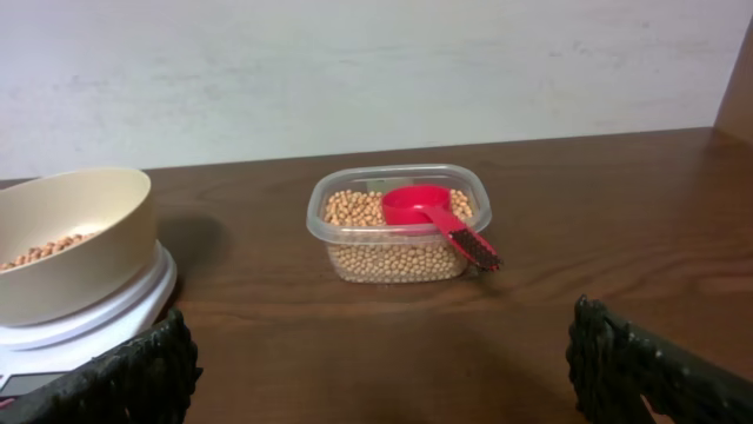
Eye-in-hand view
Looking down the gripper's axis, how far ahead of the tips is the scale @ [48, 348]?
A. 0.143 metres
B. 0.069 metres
A

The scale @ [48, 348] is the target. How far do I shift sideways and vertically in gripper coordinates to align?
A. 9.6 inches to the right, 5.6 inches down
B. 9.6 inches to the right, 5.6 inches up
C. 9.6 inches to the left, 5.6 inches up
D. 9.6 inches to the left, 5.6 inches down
D

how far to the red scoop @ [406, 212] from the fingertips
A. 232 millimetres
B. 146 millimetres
A

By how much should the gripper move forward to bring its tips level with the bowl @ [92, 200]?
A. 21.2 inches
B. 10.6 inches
B

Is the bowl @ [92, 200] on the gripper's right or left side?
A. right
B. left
B

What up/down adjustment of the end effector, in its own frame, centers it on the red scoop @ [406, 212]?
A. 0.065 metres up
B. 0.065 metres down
B

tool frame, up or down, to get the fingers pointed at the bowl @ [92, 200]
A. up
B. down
B

